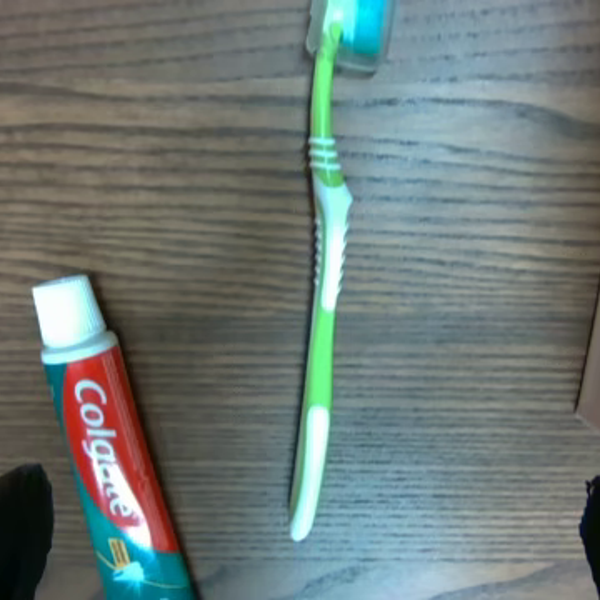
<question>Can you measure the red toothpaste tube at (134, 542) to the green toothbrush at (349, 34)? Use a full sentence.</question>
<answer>The straight-line distance between the red toothpaste tube at (134, 542) and the green toothbrush at (349, 34) is 0.167 m.</answer>
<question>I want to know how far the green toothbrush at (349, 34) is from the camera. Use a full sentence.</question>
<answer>The estimated depth of the green toothbrush at (349, 34) from the camera is 0.151 m.</answer>
